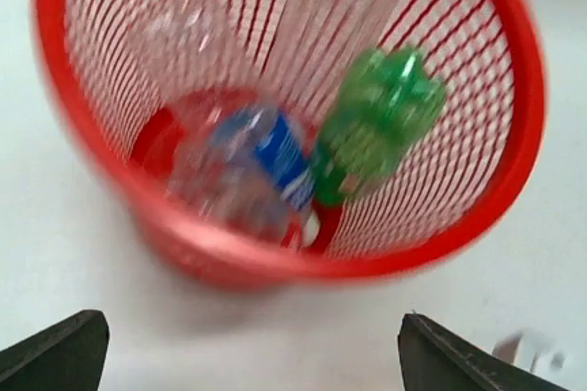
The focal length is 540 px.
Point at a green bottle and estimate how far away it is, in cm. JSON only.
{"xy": [368, 131], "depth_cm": 34.0}
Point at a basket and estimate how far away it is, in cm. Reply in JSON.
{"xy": [53, 29], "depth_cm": 23.4}
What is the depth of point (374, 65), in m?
0.33
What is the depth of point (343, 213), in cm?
42.5
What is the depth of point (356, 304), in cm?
45.1
